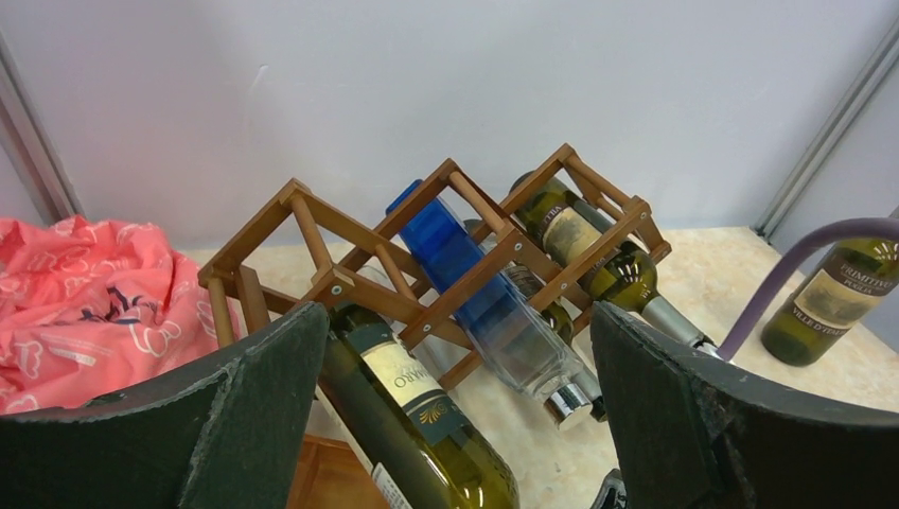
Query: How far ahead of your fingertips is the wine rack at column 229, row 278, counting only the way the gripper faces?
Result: Roughly 162 millimeters ahead of the tips.
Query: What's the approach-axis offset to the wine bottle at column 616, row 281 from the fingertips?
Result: Roughly 202 millimeters.
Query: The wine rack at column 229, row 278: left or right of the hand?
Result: Left.
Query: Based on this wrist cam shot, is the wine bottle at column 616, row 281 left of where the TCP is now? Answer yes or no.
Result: no
